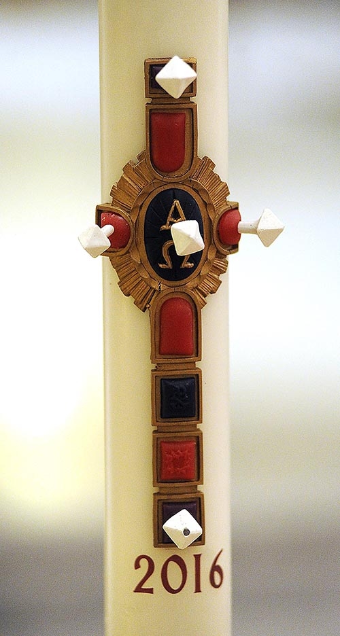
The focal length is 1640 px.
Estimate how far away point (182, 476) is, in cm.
103.0
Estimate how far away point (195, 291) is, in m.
1.021
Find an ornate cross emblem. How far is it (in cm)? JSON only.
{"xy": [171, 281], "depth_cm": 101.8}
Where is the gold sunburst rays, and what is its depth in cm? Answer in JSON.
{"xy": [137, 257], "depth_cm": 101.8}
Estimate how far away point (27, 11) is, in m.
1.351
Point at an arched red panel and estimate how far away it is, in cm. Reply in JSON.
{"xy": [177, 327], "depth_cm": 101.8}
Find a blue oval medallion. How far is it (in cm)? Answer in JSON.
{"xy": [162, 234], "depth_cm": 101.4}
